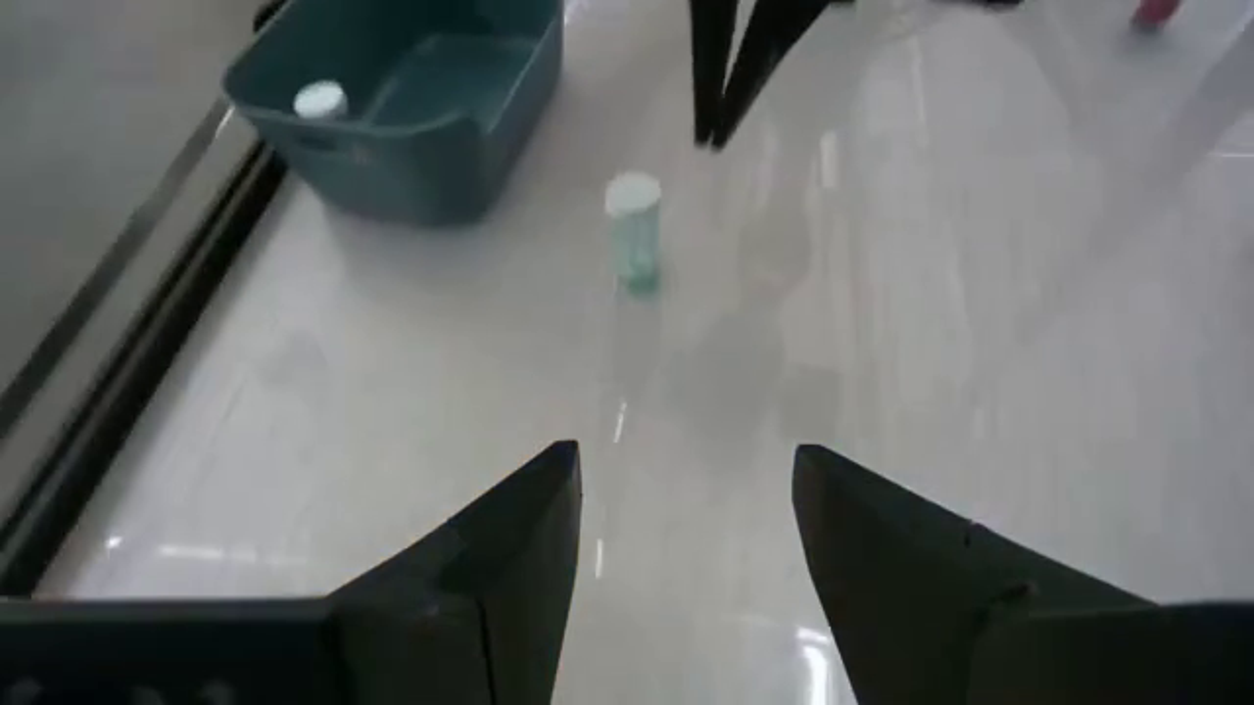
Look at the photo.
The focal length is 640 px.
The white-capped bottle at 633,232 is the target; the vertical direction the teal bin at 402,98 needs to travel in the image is down.
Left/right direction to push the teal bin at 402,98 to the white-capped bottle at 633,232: right.
